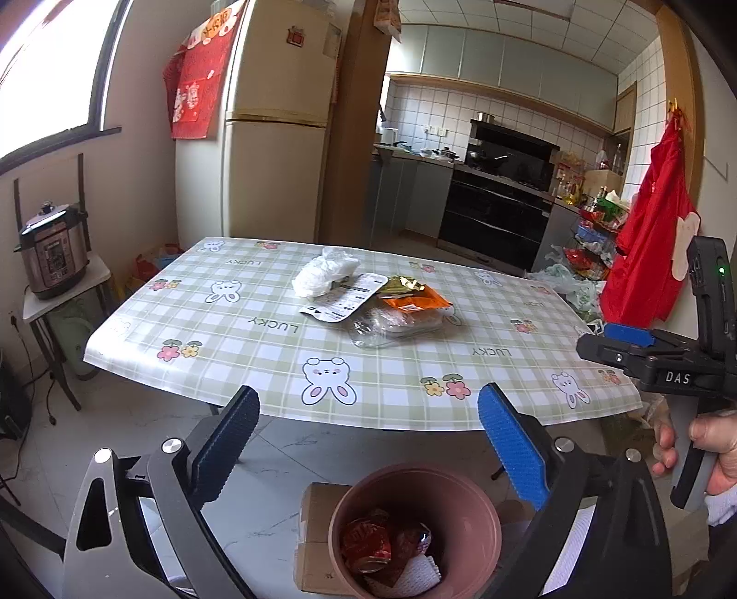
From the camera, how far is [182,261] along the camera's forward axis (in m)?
0.642

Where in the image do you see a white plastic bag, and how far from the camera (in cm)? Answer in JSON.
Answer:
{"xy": [324, 276], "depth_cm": 54.0}

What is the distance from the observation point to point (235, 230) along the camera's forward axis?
0.859 metres

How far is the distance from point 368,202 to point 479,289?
1.184 metres

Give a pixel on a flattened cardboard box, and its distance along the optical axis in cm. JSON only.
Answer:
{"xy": [318, 534], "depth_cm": 46.3}

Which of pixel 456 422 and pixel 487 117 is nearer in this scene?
pixel 456 422

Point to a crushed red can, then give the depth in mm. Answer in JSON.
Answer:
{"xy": [365, 543], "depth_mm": 348}

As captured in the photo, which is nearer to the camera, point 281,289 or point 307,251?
point 281,289

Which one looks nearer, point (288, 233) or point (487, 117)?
point (288, 233)

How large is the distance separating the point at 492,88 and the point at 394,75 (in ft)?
3.224

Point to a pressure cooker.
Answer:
(53, 251)

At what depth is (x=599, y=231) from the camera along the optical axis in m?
1.315

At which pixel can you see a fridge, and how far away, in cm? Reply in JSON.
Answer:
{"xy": [276, 138], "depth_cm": 81.5}

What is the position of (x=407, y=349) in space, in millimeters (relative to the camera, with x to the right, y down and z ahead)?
(70, 74, 483)

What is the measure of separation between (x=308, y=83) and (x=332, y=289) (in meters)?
0.830

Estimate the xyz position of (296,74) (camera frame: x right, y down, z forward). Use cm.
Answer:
(-24.7, -81.6, 72.6)

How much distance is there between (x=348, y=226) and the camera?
4.651 feet

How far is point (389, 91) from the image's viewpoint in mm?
2366

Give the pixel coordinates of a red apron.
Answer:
(653, 257)

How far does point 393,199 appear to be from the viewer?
2.047 meters

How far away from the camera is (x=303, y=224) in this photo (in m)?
1.158

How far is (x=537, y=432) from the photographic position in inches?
2.92

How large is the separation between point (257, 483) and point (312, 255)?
66.7 cm
